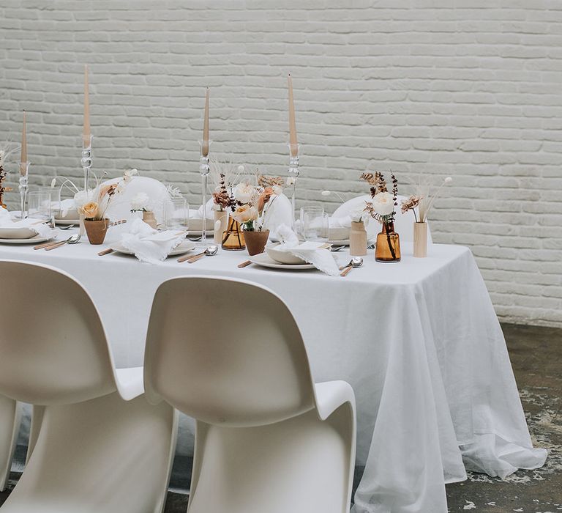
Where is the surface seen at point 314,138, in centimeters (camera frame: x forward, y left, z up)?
(513, -21, 75)

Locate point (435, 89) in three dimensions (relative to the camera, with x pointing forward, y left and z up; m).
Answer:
(4.86, -0.93, 1.01)

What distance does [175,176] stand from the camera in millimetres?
5453

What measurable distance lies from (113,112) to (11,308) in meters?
3.72

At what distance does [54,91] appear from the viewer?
18.6ft

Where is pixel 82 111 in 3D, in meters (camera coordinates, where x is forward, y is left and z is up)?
(5.64, 1.39, 1.02)

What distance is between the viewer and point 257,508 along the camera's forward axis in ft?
7.08

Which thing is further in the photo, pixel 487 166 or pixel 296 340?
pixel 487 166

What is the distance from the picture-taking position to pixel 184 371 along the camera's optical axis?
6.31 ft

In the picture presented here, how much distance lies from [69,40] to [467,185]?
290 centimetres

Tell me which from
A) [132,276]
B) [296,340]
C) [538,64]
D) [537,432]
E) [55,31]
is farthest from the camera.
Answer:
[55,31]

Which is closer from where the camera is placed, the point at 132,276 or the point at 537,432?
the point at 132,276

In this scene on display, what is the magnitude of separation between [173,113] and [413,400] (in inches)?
144

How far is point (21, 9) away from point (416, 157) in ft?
9.71

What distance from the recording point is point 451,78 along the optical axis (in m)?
4.81

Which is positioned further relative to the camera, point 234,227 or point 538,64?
point 538,64

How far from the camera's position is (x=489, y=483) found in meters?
2.65

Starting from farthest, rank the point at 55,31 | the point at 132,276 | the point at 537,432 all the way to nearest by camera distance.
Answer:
the point at 55,31, the point at 537,432, the point at 132,276

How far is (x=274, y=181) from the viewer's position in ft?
8.89

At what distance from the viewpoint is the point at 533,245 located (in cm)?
482

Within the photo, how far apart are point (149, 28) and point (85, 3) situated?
1.69ft

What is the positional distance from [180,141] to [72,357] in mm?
3521

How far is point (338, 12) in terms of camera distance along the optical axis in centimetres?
496
